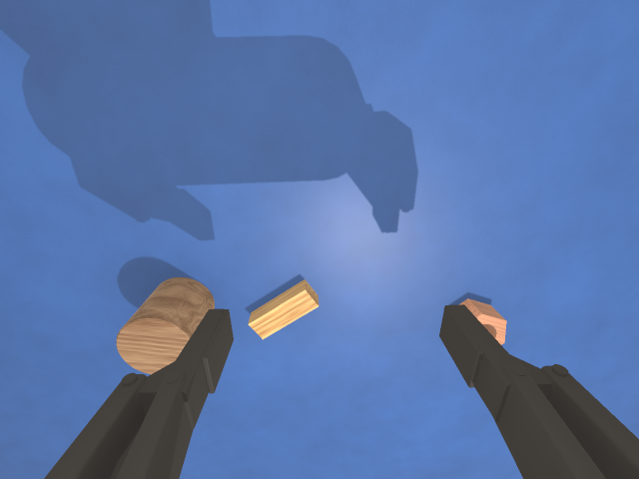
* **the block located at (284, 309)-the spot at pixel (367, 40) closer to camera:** spot at pixel (367, 40)
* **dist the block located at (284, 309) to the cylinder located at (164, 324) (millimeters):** 78
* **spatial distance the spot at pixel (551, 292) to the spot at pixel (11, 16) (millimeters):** 397
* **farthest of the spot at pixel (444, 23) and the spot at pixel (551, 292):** spot at pixel (551, 292)
